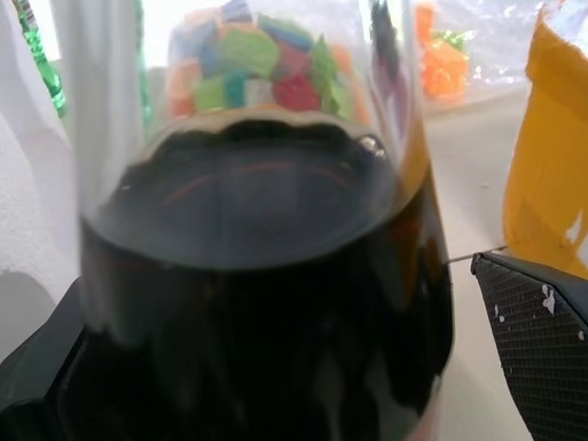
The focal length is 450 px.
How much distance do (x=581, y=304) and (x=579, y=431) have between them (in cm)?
1.9

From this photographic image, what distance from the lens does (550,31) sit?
0.158 m

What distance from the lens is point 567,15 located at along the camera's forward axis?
0.160 m

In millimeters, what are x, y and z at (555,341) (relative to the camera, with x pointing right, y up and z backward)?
(41, -19, -72)

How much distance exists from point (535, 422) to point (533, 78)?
0.431ft

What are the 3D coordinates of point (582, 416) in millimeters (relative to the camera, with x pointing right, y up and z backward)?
(42, -29, -66)

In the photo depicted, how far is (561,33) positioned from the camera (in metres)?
0.155

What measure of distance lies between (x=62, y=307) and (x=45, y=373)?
0.042ft

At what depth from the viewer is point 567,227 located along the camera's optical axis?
15.8cm

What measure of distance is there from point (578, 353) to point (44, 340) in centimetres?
7.8

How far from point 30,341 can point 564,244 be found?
0.540 feet

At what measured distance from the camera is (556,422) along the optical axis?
7.2 cm

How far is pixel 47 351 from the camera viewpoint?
60 mm

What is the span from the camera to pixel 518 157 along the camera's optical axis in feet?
0.589

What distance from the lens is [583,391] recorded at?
0.066 m

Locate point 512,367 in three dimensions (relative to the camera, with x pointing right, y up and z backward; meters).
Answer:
(0.041, -0.028, -0.085)

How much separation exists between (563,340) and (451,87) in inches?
9.62

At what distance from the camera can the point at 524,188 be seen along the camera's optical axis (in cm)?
17.7
